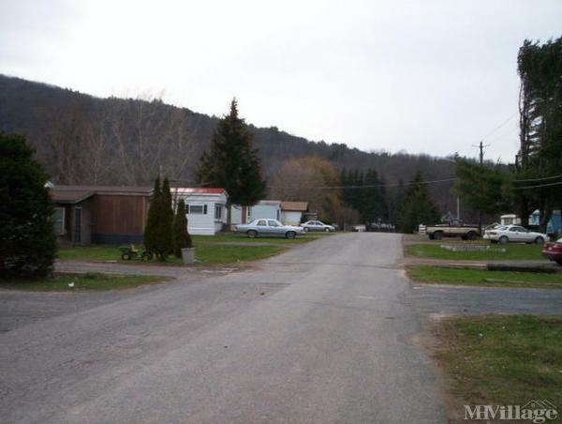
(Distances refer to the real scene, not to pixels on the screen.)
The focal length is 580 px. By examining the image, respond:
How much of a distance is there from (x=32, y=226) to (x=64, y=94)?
51.1m

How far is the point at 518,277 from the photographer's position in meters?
20.8

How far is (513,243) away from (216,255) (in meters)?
24.4

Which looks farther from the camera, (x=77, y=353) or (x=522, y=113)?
(x=522, y=113)

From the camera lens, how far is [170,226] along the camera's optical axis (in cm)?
2345

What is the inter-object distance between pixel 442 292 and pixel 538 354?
7.93m

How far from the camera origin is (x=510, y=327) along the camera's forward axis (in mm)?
9930

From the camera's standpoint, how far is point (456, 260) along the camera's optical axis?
92.6 feet

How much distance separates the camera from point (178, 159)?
44.4m

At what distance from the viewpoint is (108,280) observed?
16375 millimetres

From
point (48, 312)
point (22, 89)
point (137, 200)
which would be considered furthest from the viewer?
point (22, 89)

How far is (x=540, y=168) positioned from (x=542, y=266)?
23.9 m

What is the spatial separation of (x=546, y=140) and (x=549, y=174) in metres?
3.14

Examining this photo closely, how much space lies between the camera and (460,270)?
75.4ft

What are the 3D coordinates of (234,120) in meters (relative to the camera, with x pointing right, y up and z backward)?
(-3.99, 7.86, -50.22)

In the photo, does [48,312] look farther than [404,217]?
No

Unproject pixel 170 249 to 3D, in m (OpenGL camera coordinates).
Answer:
(-4.44, -1.49, -23.55)

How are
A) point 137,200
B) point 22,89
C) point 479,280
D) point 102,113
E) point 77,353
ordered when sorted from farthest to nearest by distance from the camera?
1. point 22,89
2. point 102,113
3. point 137,200
4. point 479,280
5. point 77,353

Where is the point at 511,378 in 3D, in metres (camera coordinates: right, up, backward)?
(2.66, -1.91, -6.71)

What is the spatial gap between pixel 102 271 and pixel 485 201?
1466 inches

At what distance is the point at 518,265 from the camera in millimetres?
23344

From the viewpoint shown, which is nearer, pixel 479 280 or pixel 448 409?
pixel 448 409

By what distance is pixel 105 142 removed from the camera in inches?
1935
